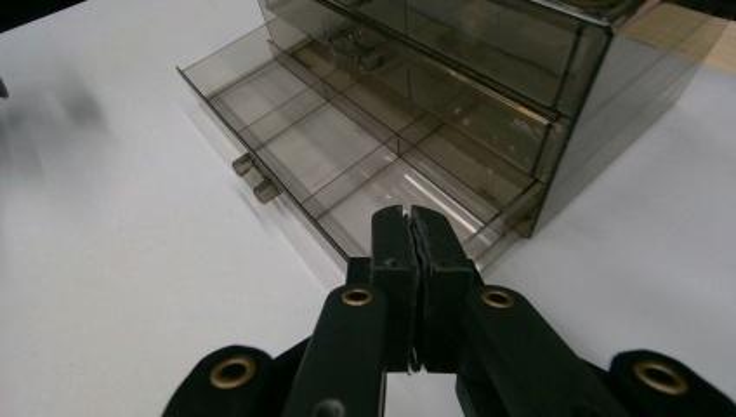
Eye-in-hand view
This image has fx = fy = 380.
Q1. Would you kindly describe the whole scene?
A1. A black two-fingered gripper with brass-coloured rings at its joints reaches in from the bottom of the view. In front of it, a smoky transparent drawer unit stands on a white surface. Its lowest drawer is pulled out, showing empty divided compartments.

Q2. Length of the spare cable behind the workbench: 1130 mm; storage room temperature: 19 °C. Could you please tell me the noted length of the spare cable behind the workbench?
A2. The spare cable's noted length is 1130 mm.

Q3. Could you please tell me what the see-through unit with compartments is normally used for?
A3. It is normally used for storing and sorting small items.

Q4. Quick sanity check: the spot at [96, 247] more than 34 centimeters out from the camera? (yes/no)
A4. no

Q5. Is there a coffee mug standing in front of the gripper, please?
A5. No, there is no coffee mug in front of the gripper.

